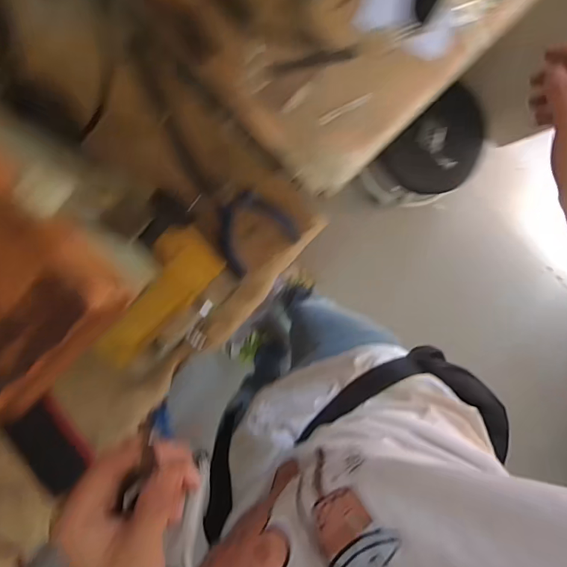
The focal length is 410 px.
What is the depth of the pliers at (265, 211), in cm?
51.8
